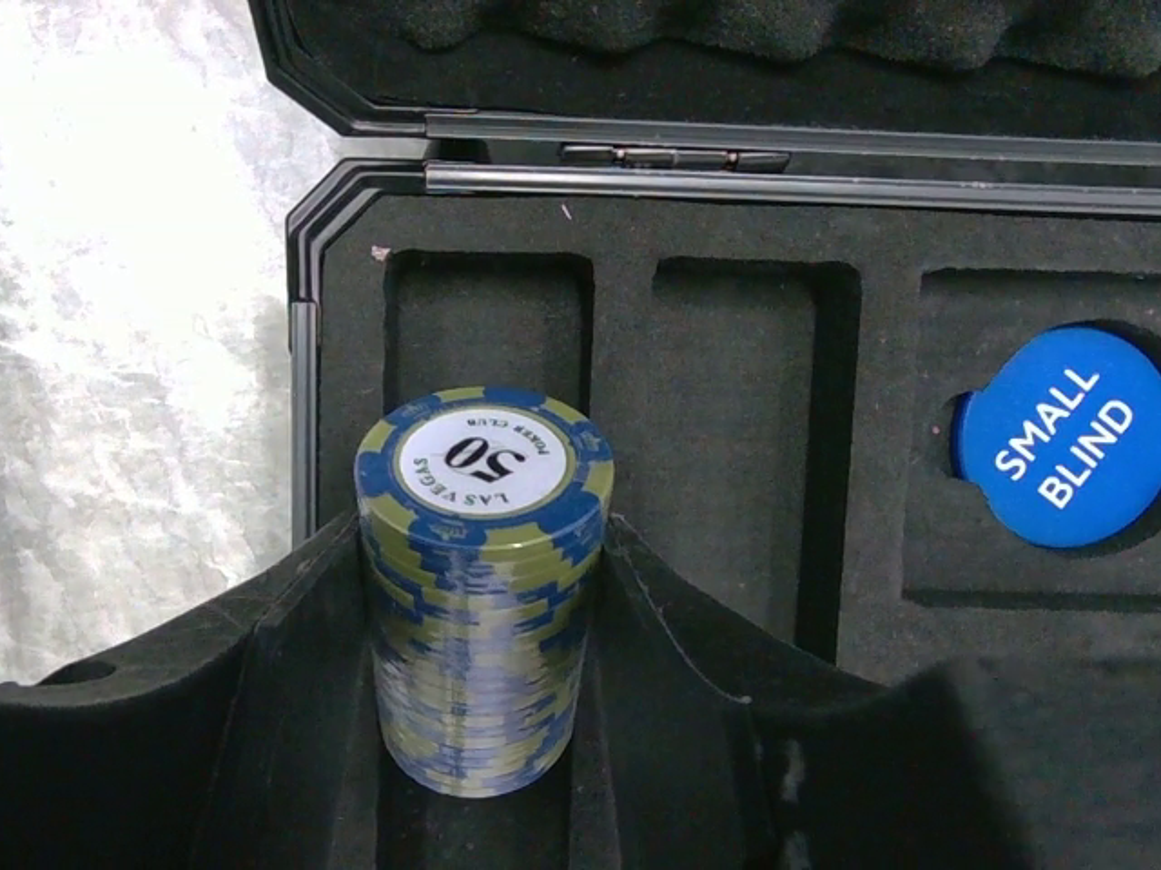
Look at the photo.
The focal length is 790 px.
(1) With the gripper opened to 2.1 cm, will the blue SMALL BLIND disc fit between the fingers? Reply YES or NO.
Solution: NO.
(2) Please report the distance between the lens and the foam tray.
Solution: That's 15.7 cm.
